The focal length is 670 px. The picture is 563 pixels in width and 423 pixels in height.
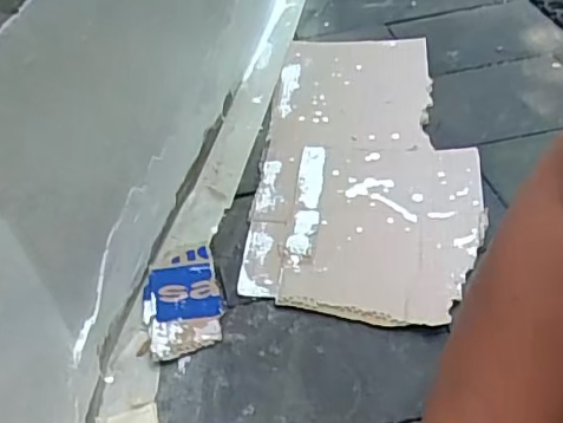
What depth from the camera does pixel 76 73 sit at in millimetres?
480

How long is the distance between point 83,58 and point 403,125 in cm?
42.4

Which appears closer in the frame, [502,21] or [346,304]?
[346,304]

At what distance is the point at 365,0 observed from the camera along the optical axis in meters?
1.04

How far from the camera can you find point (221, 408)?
1.807 feet

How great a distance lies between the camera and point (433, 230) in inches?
26.31

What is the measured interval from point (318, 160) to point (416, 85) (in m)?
0.20

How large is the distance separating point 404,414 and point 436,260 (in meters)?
0.16

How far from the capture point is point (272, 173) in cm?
75.4

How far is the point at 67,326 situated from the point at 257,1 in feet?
2.00

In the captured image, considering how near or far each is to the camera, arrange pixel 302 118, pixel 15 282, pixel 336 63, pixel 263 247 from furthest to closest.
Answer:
pixel 336 63 > pixel 302 118 > pixel 263 247 > pixel 15 282

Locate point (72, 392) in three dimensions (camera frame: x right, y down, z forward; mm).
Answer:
(-157, 136, 498)

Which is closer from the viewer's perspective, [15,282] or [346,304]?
[15,282]

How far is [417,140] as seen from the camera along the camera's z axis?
2.571 ft

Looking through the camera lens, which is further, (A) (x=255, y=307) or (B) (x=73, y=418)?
(A) (x=255, y=307)

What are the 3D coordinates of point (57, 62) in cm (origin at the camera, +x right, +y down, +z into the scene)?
(-15.0, -10.0, 44.3)

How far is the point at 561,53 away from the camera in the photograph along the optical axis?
35.54 inches

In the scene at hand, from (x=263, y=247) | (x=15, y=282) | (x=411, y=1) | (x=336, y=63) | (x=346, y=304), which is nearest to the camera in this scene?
(x=15, y=282)

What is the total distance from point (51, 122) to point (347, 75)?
518mm

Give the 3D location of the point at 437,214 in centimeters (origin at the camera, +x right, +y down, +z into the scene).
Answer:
(15.8, 0.3, 68.6)

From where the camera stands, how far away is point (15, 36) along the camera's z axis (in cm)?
39.8

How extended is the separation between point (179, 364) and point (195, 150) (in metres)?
0.26

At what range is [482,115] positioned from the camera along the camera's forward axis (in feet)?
2.68
